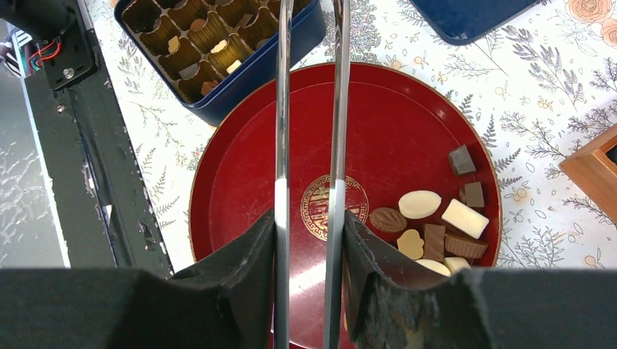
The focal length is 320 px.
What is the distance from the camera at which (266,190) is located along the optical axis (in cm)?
34.4

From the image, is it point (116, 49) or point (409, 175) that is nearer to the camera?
point (409, 175)

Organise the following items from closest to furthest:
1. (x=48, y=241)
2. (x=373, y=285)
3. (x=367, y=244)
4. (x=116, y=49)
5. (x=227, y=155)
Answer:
(x=373, y=285), (x=367, y=244), (x=227, y=155), (x=48, y=241), (x=116, y=49)

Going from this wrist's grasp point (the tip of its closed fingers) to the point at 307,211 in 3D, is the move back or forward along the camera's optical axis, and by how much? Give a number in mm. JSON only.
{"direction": "forward", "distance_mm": 181}

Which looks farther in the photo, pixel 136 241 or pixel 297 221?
pixel 136 241

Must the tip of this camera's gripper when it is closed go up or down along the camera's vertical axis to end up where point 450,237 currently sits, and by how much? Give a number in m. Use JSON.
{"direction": "down", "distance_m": 0.035}

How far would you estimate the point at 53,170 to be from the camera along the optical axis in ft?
1.33

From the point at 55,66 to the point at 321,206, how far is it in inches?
16.69

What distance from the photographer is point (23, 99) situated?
17.34 inches

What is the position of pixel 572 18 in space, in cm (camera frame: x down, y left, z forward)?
(-16.5, -26.9, 32.1)

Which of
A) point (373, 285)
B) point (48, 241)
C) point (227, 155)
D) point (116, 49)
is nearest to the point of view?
point (373, 285)

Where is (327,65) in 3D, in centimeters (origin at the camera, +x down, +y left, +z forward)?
(-12.0, -1.6, 33.5)

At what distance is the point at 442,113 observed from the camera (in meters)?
0.31

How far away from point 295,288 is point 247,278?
0.847ft

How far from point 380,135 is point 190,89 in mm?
215

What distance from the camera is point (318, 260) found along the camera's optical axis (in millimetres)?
318

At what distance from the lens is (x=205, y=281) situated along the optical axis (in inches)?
2.62

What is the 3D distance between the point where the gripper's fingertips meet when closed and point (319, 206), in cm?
18.0

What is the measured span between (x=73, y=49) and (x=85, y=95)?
71 mm

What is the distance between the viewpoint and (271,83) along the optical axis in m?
0.34

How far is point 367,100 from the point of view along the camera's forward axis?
1.115 ft

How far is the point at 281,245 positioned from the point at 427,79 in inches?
11.40

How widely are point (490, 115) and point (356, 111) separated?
0.14m

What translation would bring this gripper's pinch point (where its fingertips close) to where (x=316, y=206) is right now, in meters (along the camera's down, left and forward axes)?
(0.011, -0.006, 0.180)

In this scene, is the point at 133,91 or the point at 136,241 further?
the point at 133,91

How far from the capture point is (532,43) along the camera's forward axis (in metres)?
0.32

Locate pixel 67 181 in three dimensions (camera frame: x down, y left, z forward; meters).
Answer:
(0.004, 0.312, 0.398)
